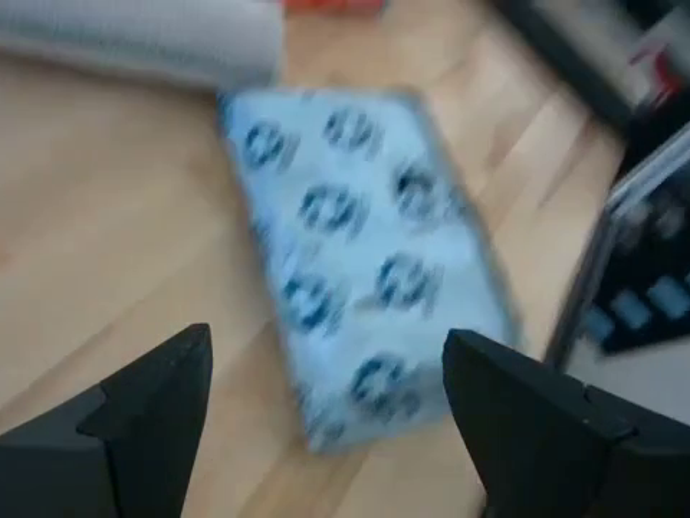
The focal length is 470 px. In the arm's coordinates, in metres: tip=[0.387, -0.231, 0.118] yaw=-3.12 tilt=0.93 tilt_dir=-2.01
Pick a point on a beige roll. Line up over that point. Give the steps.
Beige roll: at (197, 42)
Going straight down, the gripper lands at: (176, 408)
Error right in the picture ≈ -0.019 m (as if seen from straight overhead; perspective puts the point's pixel right of the landing spot)
Error up in the picture ≈ 0.169 m
Picture right, in the arm's axes = (cos(yaw), sin(yaw)) = (cos(-3.12), sin(-3.12)) = (-1.000, -0.022)
Picture up, in the arm's axes = (-sin(yaw), cos(yaw)) = (0.022, -1.000)
Move = error right · picture right + error up · picture up = -0.019 · (-1.000, -0.022) + 0.169 · (0.022, -1.000) = (0.023, -0.169) m
New position = tip + move = (0.387, -0.231) + (0.023, -0.169) = (0.410, -0.400) m
Distance to move = √(0.023² + (-0.169)²) = 0.171 m
Lined up to begin with (within 0.02 m)? 0.171 ≥ 0.02, so no
